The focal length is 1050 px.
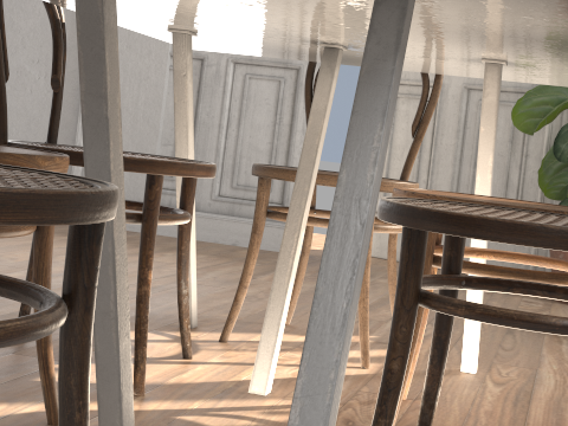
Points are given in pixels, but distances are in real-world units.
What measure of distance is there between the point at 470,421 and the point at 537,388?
0.45m

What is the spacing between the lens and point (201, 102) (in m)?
5.16

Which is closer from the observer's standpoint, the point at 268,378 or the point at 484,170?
the point at 268,378

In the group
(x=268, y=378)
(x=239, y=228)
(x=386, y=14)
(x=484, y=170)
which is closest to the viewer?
(x=386, y=14)

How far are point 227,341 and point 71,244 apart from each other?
170 cm

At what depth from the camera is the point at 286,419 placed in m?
1.99

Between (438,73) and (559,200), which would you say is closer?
(438,73)

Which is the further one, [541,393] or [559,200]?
[559,200]

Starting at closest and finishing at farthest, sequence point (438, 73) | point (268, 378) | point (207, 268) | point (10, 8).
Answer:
point (268, 378)
point (438, 73)
point (207, 268)
point (10, 8)

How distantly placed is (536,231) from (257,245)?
4.82 feet

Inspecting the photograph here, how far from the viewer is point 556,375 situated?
8.85ft

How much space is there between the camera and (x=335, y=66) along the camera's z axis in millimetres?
2372

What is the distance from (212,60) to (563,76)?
2.90 m

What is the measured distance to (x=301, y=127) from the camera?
198 inches

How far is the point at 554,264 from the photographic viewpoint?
2143 mm

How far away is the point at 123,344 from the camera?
4.75 ft

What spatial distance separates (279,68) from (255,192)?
61 centimetres

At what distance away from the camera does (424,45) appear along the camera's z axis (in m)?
2.17

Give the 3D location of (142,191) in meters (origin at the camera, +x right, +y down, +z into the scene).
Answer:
(-0.69, -0.11, 5.24)

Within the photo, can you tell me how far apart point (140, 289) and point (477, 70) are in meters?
1.04

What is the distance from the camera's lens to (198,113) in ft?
16.9

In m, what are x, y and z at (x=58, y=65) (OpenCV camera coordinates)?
(-0.51, -0.34, 2.40)

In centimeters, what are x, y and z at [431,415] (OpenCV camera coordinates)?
(23, 32, 167)
